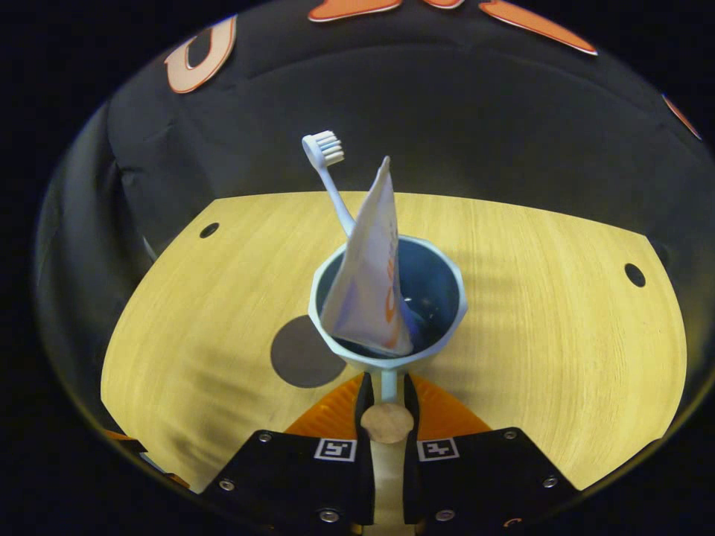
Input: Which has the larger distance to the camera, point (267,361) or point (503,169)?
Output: point (503,169)
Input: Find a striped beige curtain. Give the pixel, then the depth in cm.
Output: I don't see a striped beige curtain.
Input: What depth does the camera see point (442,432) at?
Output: 6.6 cm
